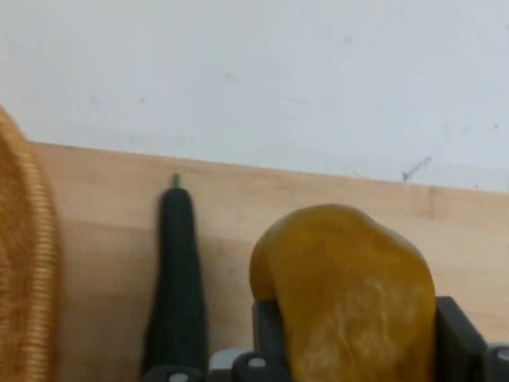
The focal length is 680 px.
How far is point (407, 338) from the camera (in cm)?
17.2
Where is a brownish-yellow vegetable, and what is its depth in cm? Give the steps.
Pixel: (352, 286)
Edges: (284, 326), (433, 319)
Size in the image = √((433 − 284)² + (326 − 319)²) = 149 px
Physical size ≈ 3.9 cm
Distance = focal length × physical size / size in the image = 680 × 3.9 / 149 = 17.8 cm
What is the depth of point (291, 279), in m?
0.183
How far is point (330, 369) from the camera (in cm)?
16.6
